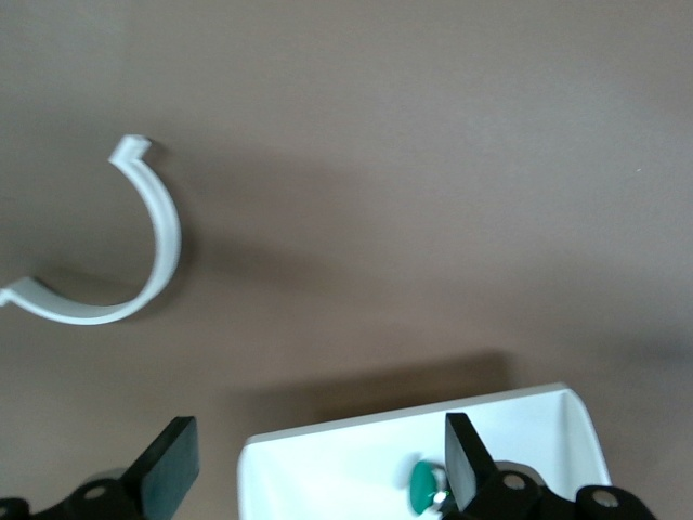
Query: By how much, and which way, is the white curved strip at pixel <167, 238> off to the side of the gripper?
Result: left: 14.1 centimeters
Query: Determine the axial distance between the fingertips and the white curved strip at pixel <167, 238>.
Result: roughly 18.7 centimeters
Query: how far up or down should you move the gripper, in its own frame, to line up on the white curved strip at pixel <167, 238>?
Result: up: 6.7 centimeters
